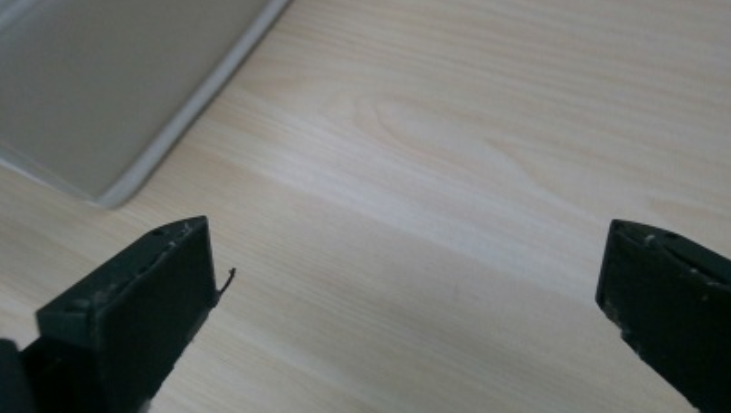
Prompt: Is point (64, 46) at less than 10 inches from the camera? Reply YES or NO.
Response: YES.

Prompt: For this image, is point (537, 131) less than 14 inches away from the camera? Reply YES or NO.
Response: YES.

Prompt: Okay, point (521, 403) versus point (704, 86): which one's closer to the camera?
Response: Point (521, 403).

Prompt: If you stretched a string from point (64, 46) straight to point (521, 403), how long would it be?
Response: 9.6 inches.

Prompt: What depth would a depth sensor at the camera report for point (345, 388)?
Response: 6.8 inches.

